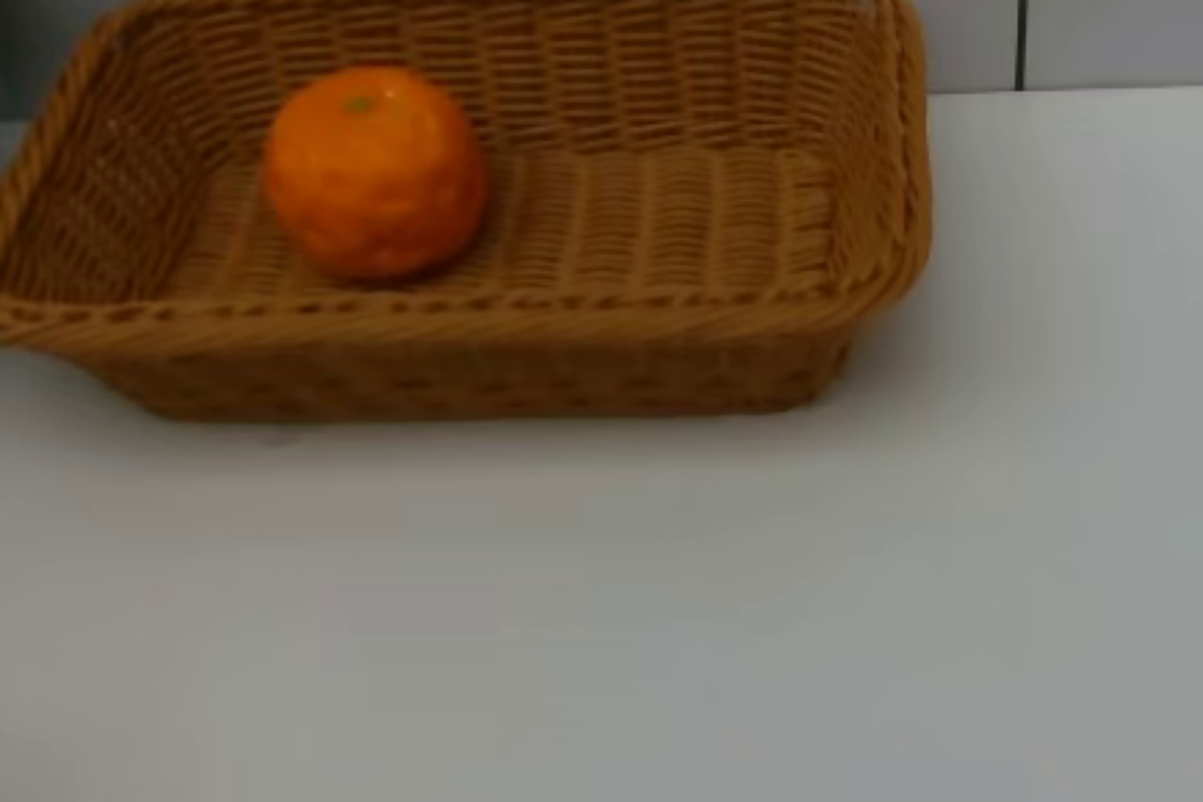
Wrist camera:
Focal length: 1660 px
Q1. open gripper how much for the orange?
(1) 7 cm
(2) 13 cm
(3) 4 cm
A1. (1) 7 cm

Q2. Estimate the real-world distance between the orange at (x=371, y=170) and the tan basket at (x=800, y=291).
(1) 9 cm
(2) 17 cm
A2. (2) 17 cm

